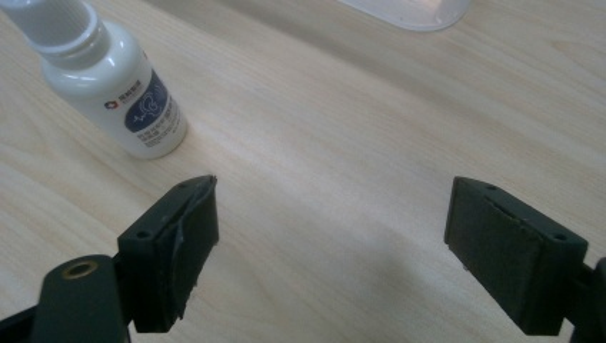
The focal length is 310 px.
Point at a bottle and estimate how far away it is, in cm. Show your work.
Position in the image: (106, 86)
Edges: (65, 101), (125, 30)
Apparent span = √((125 - 65)² + (101 - 30)²) = 93 px
Actual span ≈ 3.0 cm
Depth = focal length × actual span / apparent span = 310 × 3.0 / 93 = 10.0 cm
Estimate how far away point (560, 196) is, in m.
0.134
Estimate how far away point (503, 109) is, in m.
0.150
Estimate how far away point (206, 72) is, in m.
0.158
